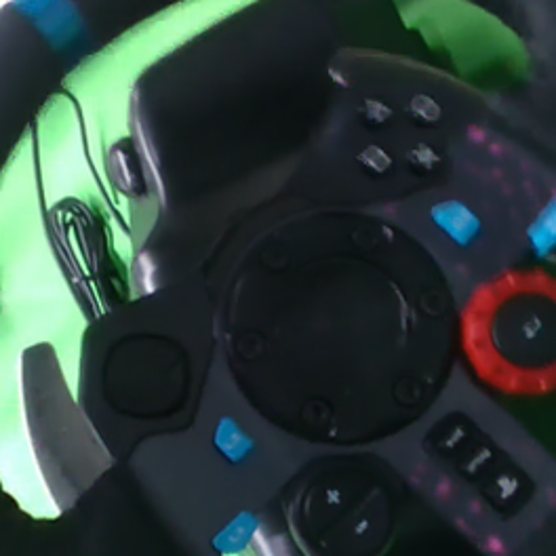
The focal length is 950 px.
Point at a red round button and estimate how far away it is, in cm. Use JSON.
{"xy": [525, 316], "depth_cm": 27.4}
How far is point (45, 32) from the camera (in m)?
0.27
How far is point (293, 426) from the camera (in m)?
0.28
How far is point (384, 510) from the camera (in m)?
0.27
